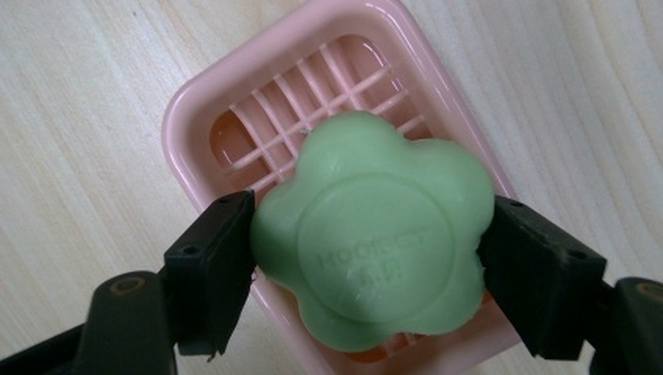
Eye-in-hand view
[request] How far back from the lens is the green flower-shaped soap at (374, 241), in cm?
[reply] ~6.9cm
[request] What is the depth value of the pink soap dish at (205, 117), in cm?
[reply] ~10.5cm
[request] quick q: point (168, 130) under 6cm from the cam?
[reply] no
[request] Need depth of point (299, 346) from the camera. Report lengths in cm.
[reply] ~10.9cm
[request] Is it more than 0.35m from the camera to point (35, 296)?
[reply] no
